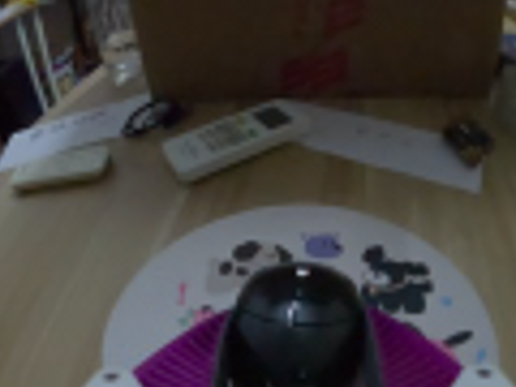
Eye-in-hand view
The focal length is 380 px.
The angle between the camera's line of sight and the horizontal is 42 degrees.
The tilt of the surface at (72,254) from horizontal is 0 degrees.
